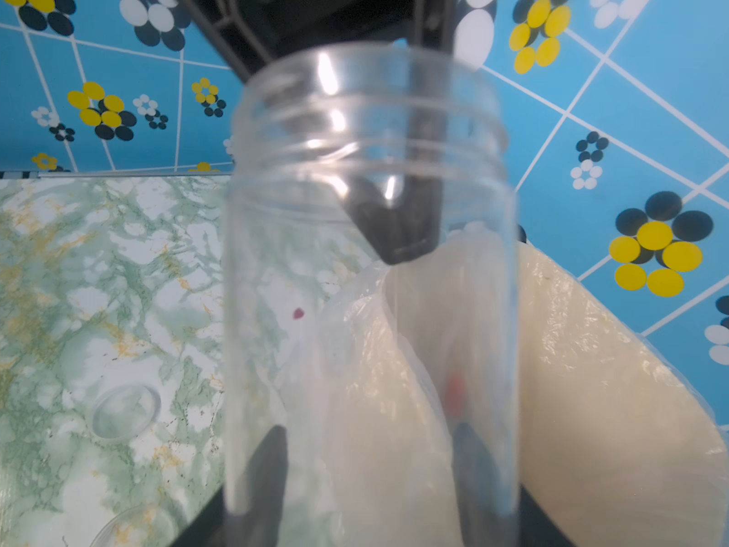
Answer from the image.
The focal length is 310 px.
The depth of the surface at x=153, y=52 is 51 cm.
